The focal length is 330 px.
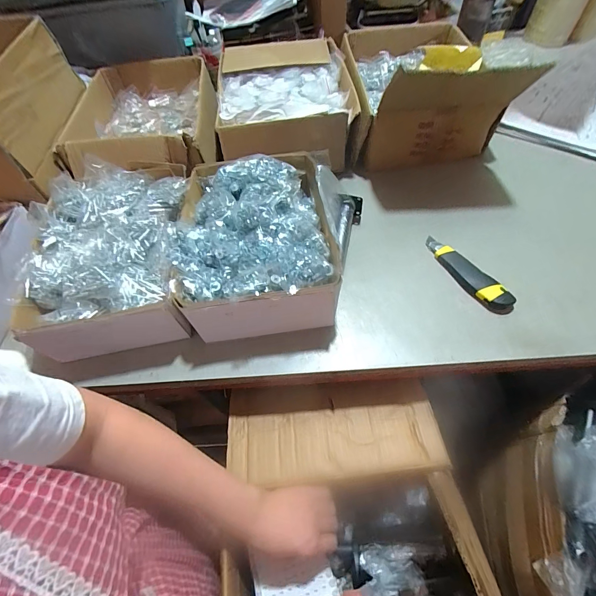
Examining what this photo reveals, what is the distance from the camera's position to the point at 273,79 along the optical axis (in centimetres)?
66.0

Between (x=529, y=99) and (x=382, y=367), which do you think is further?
(x=529, y=99)

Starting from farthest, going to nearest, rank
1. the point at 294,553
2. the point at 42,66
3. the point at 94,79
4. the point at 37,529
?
the point at 94,79 > the point at 42,66 > the point at 294,553 > the point at 37,529

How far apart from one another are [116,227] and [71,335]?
168 millimetres

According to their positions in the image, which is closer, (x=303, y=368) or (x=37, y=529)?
(x=37, y=529)

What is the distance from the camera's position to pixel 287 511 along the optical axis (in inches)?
17.07

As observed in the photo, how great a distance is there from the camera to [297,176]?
544mm

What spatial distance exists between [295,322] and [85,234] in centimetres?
34.4

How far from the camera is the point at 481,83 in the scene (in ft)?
1.625

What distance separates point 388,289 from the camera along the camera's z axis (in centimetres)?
55.9

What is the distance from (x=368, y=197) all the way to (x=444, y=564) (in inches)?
24.25

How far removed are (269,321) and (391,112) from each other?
412mm

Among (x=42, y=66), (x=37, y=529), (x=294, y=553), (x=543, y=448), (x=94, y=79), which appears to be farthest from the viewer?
(x=94, y=79)

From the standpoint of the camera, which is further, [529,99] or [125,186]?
[529,99]

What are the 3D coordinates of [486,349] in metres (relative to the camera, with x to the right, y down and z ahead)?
(0.267, 0.073, 0.467)

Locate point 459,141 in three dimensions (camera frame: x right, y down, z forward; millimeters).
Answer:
(303, -294, 619)

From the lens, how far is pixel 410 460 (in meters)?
0.471

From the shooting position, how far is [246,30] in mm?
790

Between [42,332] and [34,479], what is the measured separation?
0.294 m

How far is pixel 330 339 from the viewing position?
503 mm

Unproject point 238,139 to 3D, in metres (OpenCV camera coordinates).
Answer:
(-0.108, -0.292, 0.611)

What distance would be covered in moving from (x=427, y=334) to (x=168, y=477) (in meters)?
0.397

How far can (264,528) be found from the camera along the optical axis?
40.9 centimetres
